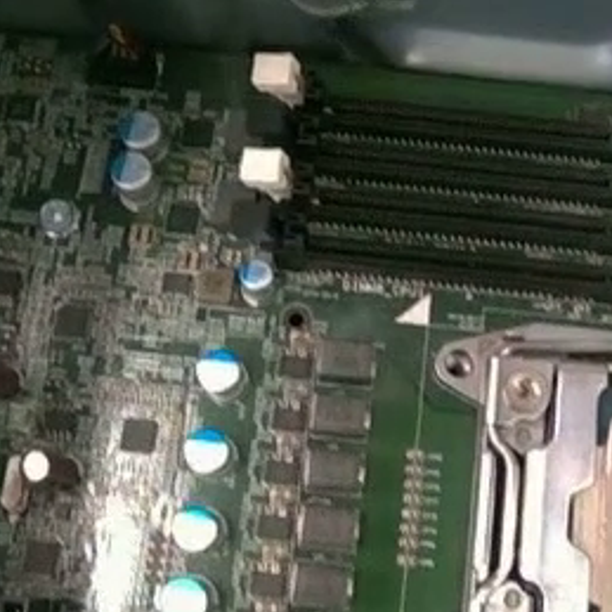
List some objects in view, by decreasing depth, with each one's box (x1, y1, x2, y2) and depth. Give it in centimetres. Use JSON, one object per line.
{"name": "silver blue capacitor", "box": [118, 109, 168, 161], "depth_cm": 18.3}
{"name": "silver blue capacitor", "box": [109, 149, 161, 213], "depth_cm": 18.1}
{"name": "silver blue capacitor", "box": [236, 258, 276, 307], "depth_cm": 17.6}
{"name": "silver blue capacitor", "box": [194, 347, 248, 402], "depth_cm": 17.1}
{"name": "silver blue capacitor", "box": [182, 428, 234, 477], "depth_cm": 16.7}
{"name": "silver blue capacitor", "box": [170, 501, 222, 555], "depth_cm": 16.4}

